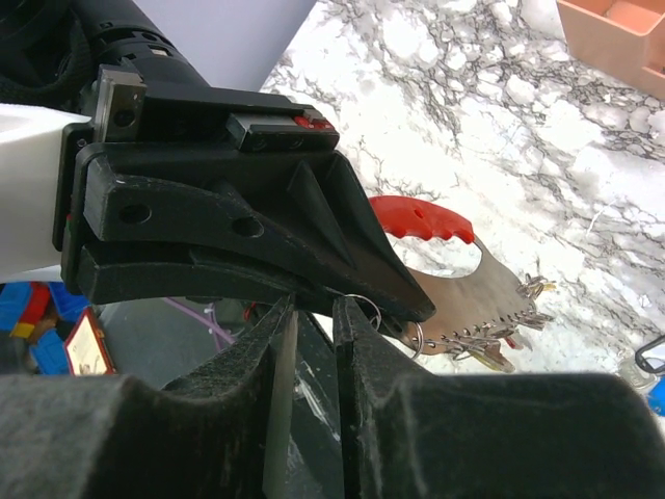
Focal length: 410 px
Say whether the arm needs to shift left or right to align with the peach slotted organizer at <617, 36>. Relative to the end effector, the peach slotted organizer at <617, 36> falls on the right.
How far would the fingers have to move in a straight line to touch the red curved handle in centimetres? Distance from the claw tips to the red curved handle is estimated at 8.8cm.
how far is the peach slotted organizer at <617, 36> in front of gripper along the direction its pointing
Measure in centimetres. The forward offset of the peach slotted organizer at <617, 36> from the gripper's fingertips along the approach axis is 25.3cm.
